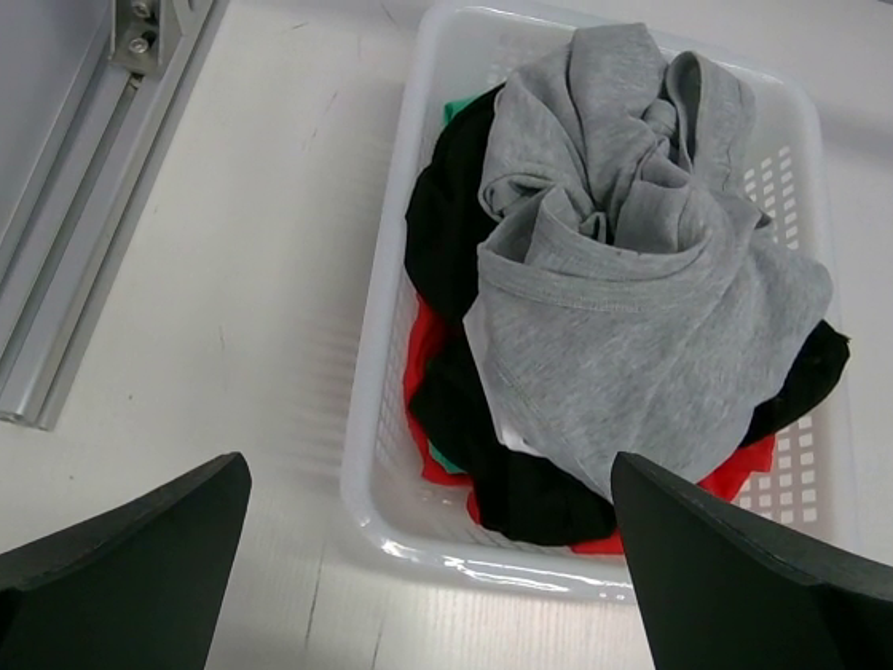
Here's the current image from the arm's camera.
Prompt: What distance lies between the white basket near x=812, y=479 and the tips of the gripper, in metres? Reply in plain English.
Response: Measured from the fingertips, the white basket near x=812, y=479 is 0.277 metres away.

